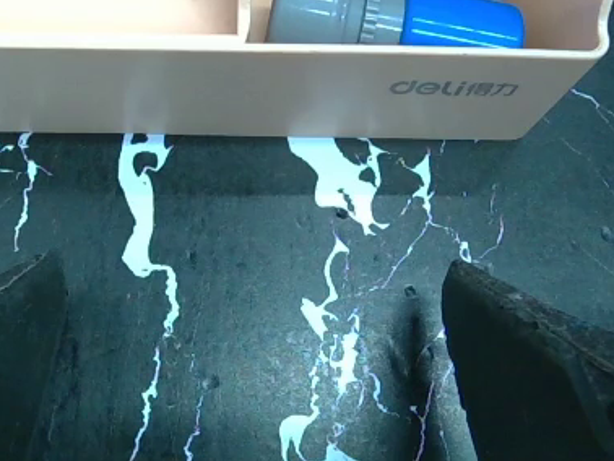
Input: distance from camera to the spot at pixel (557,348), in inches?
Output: 3.8 in
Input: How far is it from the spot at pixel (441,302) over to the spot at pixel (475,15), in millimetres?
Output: 73 mm
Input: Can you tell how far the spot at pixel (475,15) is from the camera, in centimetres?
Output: 16.1 cm
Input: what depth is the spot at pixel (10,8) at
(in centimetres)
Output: 15.1 cm
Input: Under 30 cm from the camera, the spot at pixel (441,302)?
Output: yes
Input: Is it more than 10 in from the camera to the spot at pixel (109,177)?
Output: no
